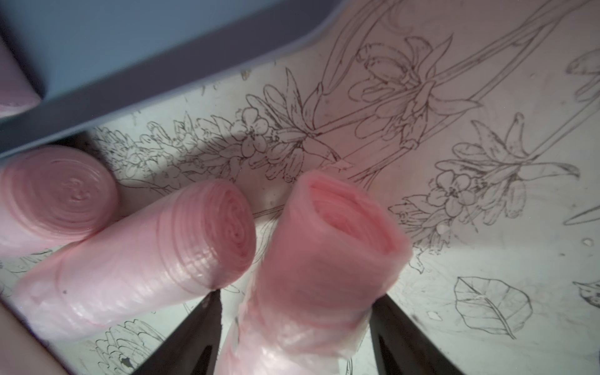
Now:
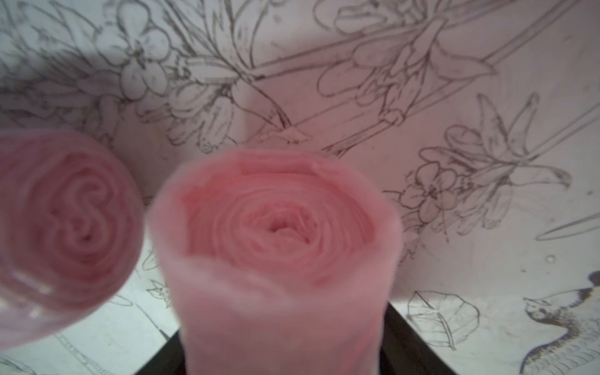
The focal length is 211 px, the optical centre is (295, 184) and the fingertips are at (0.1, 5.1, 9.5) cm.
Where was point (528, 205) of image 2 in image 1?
[545, 195]
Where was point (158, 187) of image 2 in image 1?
[260, 206]
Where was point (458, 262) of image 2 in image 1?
[492, 248]
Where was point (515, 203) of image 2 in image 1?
[531, 194]
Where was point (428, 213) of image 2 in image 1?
[453, 209]
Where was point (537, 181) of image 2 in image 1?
[545, 175]
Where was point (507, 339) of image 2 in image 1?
[570, 327]
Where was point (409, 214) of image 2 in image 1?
[437, 210]
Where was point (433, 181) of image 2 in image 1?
[451, 184]
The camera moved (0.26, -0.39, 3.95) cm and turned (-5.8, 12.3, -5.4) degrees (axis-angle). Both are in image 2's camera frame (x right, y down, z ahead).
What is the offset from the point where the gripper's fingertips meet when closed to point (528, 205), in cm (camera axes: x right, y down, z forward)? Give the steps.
Same point in image 1: (545, 195)
Lens distortion: small
Corrected for the turn = (545, 195) rotated by (5.8, -12.3, 5.4) degrees = (456, 191)
Parallax in x = 456 - 528 = -72 px
Pixels from centre = 456 - 295 = 161 px
Depth = (focal length · move right - pixels from centre · move ahead) / parallax = (211 · 0.26 - 161 · 3.95) / (-72) = (54.86 - 635.95) / (-72) = -581.09 / (-72) = 8.1 cm
Right of the camera = (x - centre x) · depth / focal length = (528 - 295) · 8.1 / 211 = 8.9 cm
Down from the camera = (y - centre y) · depth / focal length = (205 - 184) · 8.1 / 211 = 0.8 cm
From the fingertips = (right, down, depth) - fingertips = (8.9, 0.8, 8.1) - (0.1, 5.1, 9.5) = (8.8, -4.3, -1.4) cm
Would closing now pinch that exact spot? no
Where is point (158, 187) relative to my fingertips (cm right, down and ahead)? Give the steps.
Same point in image 1: (260, 206)
Lens distortion: small
Corrected for the turn = (260, 206) rotated by (5.8, -12.3, 5.4) degrees = (210, 179)
Parallax in x = 210 - 158 = 52 px
Pixels from centre = 210 - 295 = -85 px
Depth = (focal length · move right - pixels from centre · move ahead) / parallax = (211 · 0.26 - (-85) · 3.95) / 52 = (54.86 - (-335.75)) / 52 = 390.61 / 52 = 7.5 cm
Right of the camera = (x - centre x) · depth / focal length = (158 - 295) · 7.5 / 211 = -4.9 cm
Down from the camera = (y - centre y) · depth / focal length = (187 - 184) · 7.5 / 211 = 0.1 cm
From the fingertips = (right, down, depth) - fingertips = (-4.9, 0.1, 7.5) - (0.1, 5.1, 9.5) = (-5.0, -5.0, -2.0) cm
Would closing now pinch that exact spot? no
